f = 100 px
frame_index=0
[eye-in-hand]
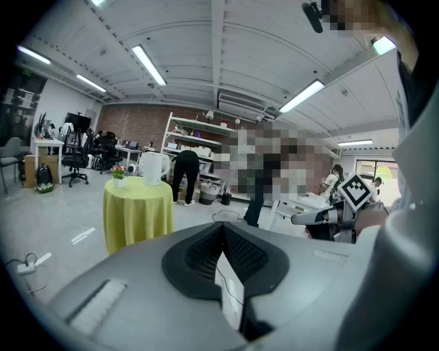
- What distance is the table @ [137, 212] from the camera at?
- 47 cm
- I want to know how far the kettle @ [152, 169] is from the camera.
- 70 cm
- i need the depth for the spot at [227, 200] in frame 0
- 235 cm
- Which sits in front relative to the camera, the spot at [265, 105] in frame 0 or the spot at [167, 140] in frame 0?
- the spot at [265, 105] in frame 0
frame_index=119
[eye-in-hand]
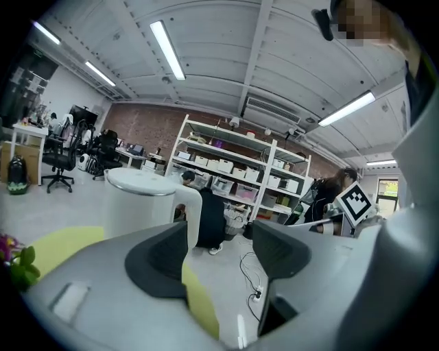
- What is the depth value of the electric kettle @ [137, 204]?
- 12 cm
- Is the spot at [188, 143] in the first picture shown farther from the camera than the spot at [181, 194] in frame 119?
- yes
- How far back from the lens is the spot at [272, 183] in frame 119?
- 194 cm
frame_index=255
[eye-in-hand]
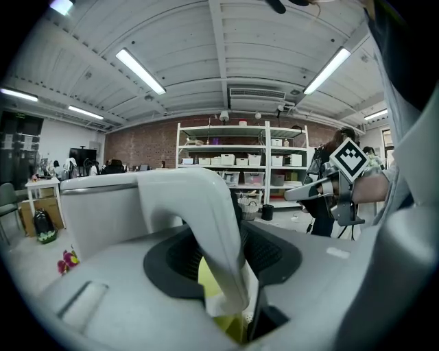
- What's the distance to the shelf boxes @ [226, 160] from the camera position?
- 203 cm
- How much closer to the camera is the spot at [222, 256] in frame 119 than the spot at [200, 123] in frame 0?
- 138 cm
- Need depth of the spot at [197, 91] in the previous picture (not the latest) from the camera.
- 224 cm
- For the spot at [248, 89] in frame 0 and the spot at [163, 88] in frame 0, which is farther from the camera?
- the spot at [163, 88] in frame 0
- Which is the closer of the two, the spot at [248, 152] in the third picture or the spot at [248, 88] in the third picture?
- the spot at [248, 88] in the third picture
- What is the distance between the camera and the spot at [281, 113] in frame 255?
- 236 cm
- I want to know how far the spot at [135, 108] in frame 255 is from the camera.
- 237 cm
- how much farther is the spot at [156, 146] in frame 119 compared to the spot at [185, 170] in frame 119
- 75 cm
